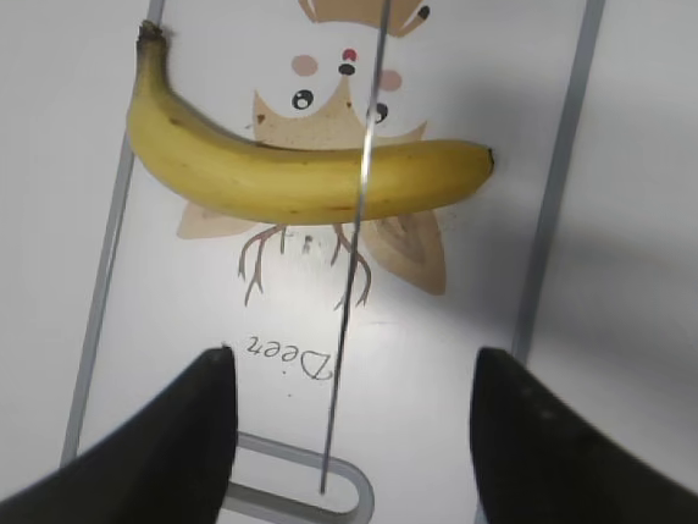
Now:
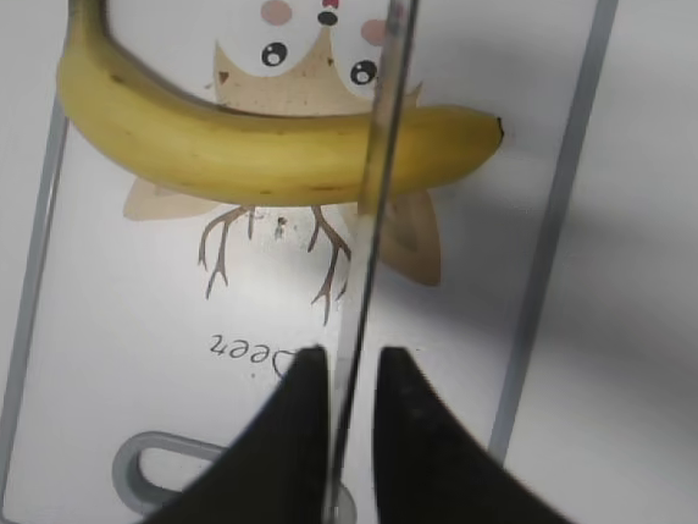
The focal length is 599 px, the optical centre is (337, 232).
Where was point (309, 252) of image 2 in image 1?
[332, 265]
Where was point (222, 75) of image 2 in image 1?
[260, 117]
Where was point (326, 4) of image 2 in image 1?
[345, 58]
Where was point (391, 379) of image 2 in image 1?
on the gripper
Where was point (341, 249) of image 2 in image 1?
[359, 263]
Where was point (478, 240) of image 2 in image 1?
[478, 254]
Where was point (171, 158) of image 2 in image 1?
[217, 185]
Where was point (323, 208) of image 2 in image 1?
[344, 226]
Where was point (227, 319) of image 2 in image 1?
[262, 323]
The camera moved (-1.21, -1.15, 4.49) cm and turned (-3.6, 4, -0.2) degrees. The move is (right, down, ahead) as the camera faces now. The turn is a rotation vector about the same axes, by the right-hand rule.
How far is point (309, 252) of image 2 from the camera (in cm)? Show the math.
Same point in image 1: (332, 265)
Lens distortion: small
Without the rotation = (332, 265) rotated by (3.6, -4, 0.2) degrees = (290, 227)
Shift in y = 227 - 252 = -25 px
Pixels from centre = 227 - 232 = -5 px
Depth = (focal length · move down - pixels from centre · move ahead) / shift = (599 · (-1.15) - (-5) · 4.49) / (-25) = (-688.85 - (-22.45)) / (-25) = -666.4 / (-25) = 26.7 cm
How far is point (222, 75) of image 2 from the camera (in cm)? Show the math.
Same point in image 1: (260, 117)
Lens distortion: small
Without the rotation = (260, 117) rotated by (3.6, -4, 0.2) degrees = (216, 75)
Shift in x = 216 - 222 = -6 px, too small to triangulate
Depth ≈ 26.9 cm
